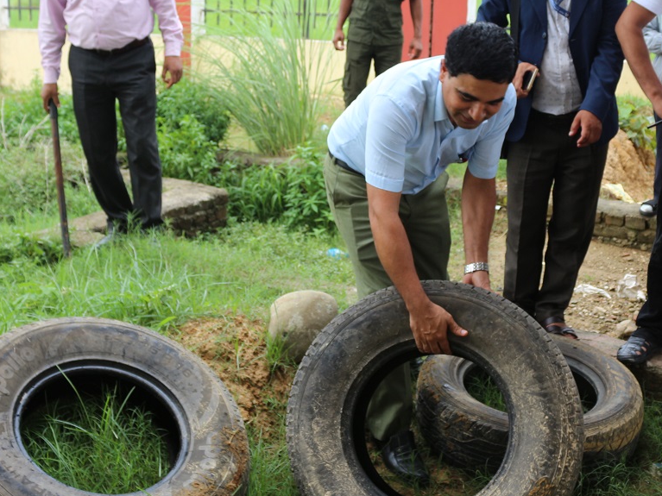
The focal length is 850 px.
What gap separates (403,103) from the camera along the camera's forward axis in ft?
8.81

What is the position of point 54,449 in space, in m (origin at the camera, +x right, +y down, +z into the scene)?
(-0.95, 0.69, 3.00)

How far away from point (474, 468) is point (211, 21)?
610cm

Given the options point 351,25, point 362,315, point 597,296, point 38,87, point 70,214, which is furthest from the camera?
point 38,87

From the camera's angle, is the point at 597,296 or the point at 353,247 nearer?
the point at 353,247

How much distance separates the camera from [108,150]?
5.12 metres

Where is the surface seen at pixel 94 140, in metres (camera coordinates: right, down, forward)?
(-1.39, -0.64, 5.06)

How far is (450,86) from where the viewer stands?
2.60 metres

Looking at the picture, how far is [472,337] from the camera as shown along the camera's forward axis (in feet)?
9.21

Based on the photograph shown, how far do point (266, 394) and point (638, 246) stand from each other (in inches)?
133

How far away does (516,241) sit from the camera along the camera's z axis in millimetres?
3819

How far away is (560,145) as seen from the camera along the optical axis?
3625 millimetres

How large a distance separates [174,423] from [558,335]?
1728 mm

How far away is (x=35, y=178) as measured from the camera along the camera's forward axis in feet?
22.0

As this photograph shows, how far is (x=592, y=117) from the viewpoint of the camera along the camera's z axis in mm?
3438

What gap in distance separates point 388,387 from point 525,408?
0.70 m

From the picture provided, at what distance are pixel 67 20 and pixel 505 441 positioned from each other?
137 inches

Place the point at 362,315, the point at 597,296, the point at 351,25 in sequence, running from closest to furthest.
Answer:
1. the point at 362,315
2. the point at 597,296
3. the point at 351,25

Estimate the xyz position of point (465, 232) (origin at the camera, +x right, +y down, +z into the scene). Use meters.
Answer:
(0.50, -0.06, 3.18)

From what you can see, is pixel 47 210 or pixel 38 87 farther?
pixel 38 87

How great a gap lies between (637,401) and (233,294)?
2.09 metres

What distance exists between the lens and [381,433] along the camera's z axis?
3336mm
